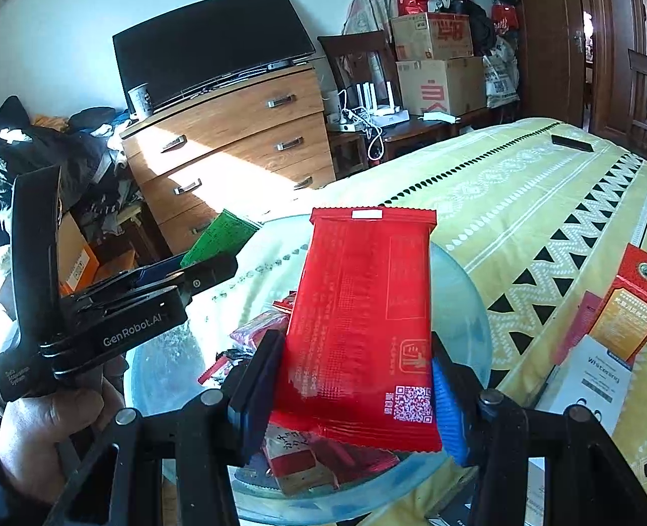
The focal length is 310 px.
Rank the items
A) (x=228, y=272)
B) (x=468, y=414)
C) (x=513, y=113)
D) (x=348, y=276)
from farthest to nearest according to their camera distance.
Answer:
(x=513, y=113) > (x=228, y=272) > (x=348, y=276) > (x=468, y=414)

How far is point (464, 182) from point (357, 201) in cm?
25.0

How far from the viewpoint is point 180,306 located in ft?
0.456

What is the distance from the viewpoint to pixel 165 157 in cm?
91.7

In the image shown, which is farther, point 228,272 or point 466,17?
point 466,17

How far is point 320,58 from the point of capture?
46.46 inches

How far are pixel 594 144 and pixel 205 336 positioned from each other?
1233mm

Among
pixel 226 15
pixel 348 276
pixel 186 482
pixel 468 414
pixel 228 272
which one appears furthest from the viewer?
pixel 226 15

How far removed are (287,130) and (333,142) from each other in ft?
0.840

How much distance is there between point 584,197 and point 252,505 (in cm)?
78.9

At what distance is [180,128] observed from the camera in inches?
35.13

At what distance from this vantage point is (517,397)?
0.881ft

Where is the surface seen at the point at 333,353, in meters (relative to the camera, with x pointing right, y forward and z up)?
(0.003, 0.108, -0.033)

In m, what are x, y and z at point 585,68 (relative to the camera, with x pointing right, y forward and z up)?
(1.730, 1.185, 1.329)

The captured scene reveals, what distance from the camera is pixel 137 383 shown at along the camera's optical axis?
0.232 m

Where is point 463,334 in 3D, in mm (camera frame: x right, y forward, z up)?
(114, 230, -60)

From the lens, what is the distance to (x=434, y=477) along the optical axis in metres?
0.228

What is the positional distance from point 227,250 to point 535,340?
368mm

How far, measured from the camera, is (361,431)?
0.300 feet

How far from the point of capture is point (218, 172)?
41.17 inches

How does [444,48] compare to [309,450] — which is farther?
[444,48]

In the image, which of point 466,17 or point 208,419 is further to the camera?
point 466,17

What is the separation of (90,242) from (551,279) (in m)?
1.360
